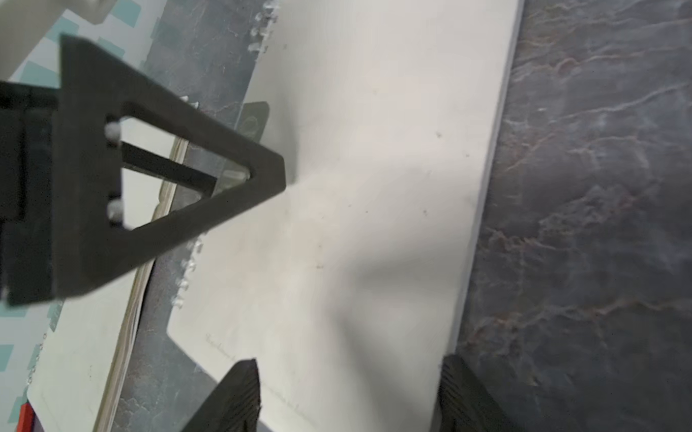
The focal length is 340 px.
Operator: What is the distance between the camera and the spot at pixel [90, 55]? Tell me briefly.
Robot: The distance between the lens and the spot at pixel [90, 55] is 3.9 inches.
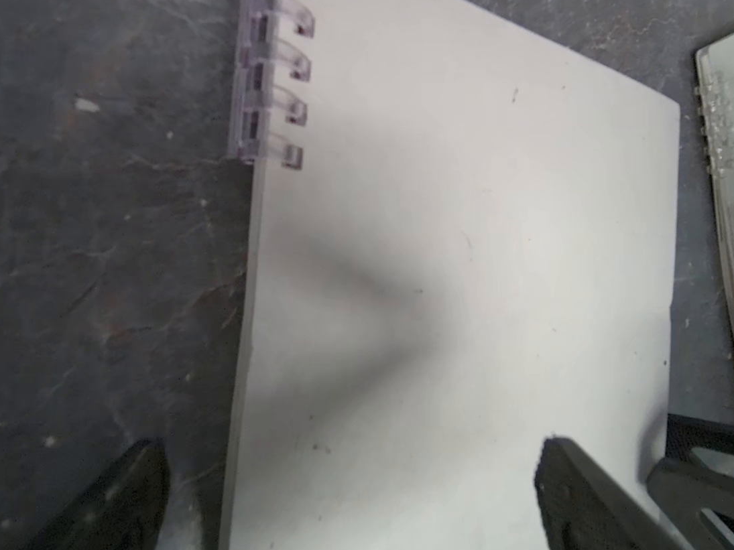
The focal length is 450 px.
Operator: What is the distance between the camera and the spot at pixel [552, 348]? Tell me briefly.
Robot: The distance between the lens and the spot at pixel [552, 348] is 6.3 inches.
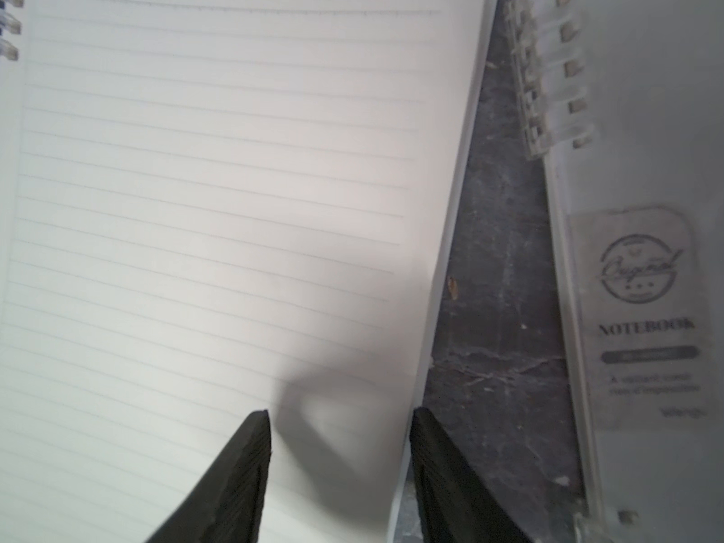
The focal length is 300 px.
Operator: What is the distance between the camera and the spot at pixel [55, 354]? Tell me briefly.
Robot: The distance between the lens and the spot at pixel [55, 354] is 4.6 inches.
